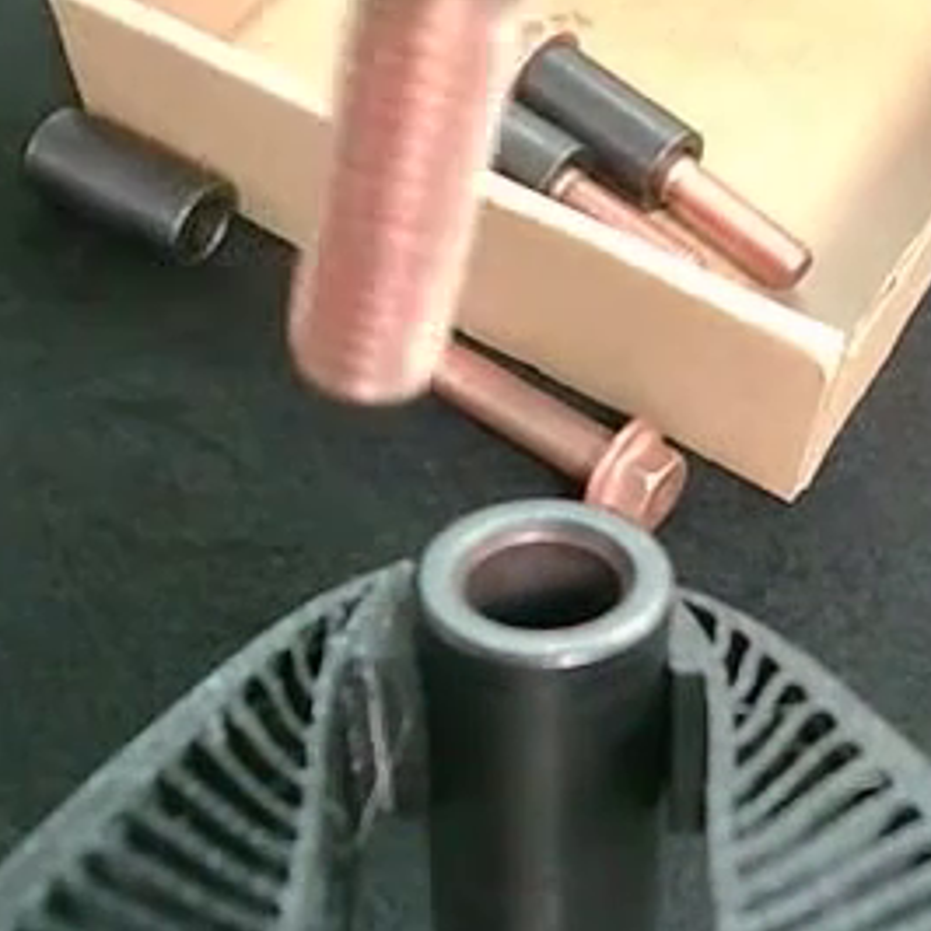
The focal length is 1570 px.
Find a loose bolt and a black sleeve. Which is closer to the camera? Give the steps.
Loose bolt: at (554, 435), depth ≈ 26.5 cm
Black sleeve: at (540, 764), depth ≈ 11.8 cm
Comparison: 11.8 < 26.5
Closer to the camera: black sleeve
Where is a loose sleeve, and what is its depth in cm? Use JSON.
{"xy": [127, 187], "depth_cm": 28.3}
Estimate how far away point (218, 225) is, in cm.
29.0
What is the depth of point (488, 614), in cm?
12.7
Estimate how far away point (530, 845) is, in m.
0.122
